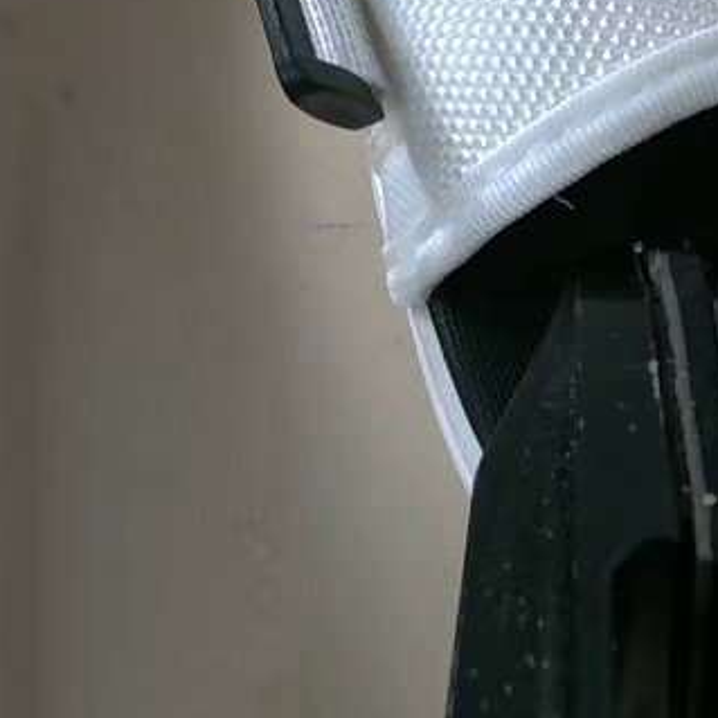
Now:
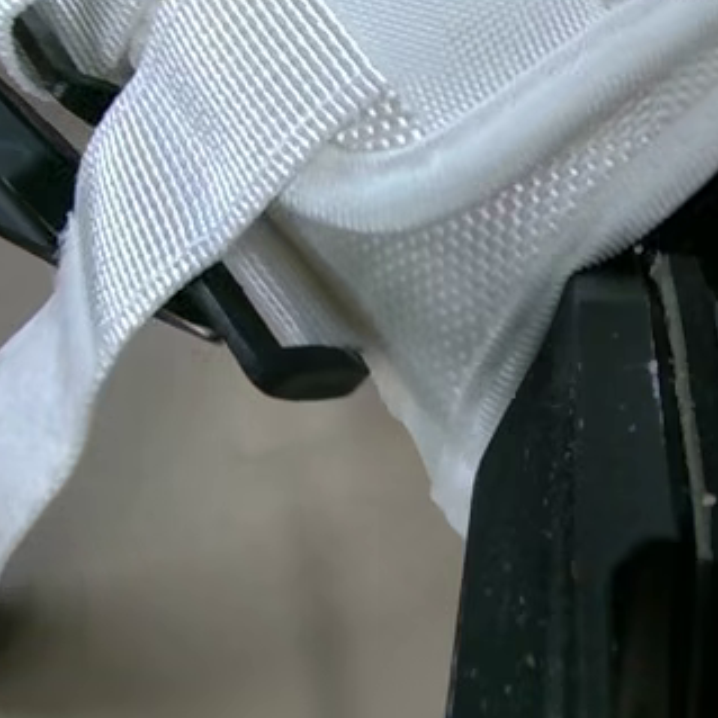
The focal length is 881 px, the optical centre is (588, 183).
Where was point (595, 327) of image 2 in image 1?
on the gripper
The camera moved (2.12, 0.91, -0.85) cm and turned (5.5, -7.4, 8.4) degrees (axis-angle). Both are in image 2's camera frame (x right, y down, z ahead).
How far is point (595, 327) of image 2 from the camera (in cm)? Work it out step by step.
In image 1: it moves with the camera, so can't triangulate
Depth by eye: about 7.0 cm
